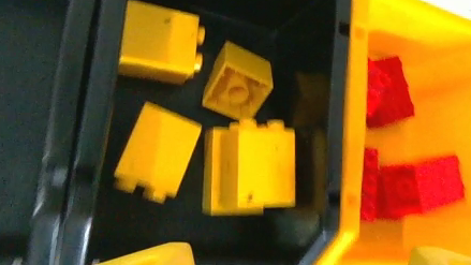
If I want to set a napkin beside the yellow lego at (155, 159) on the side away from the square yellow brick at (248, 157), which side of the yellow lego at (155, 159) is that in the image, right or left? Left
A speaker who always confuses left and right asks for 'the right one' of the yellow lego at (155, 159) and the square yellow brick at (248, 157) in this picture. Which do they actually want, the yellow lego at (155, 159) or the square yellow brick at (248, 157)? The yellow lego
